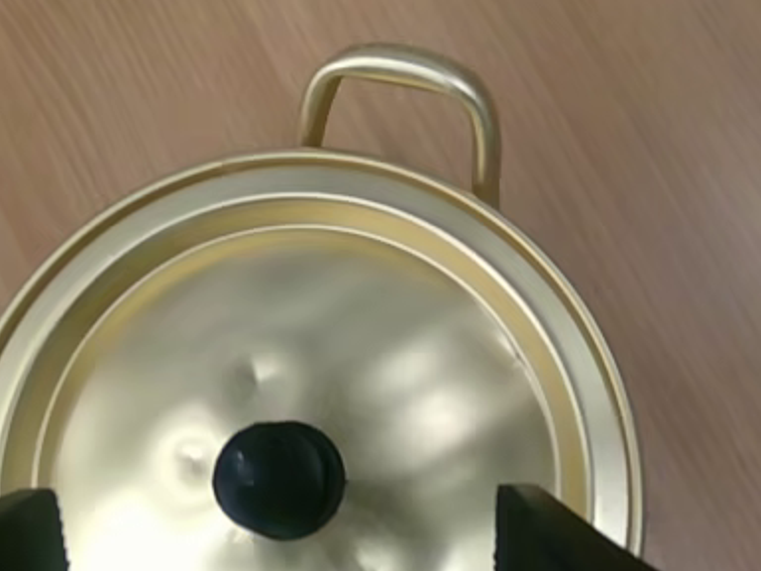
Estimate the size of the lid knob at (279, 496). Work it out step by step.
Physical size ≈ 2.5 cm
Endpoints: (279, 423), (279, 540)
Size in the image = 540 − 423 = 117 px
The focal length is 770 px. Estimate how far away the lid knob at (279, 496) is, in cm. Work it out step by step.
Depth = focal length × physical size ÷ size in the image = 770 × 2.5 ÷ 117 = 16.5 cm
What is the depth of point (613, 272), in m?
0.268
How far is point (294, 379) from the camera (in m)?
0.202
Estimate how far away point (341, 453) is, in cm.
19.4
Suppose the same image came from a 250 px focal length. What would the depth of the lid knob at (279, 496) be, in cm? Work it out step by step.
Depth = focal length × physical size ÷ size in the image = 250 × 2.5 ÷ 117 = 5.3 cm
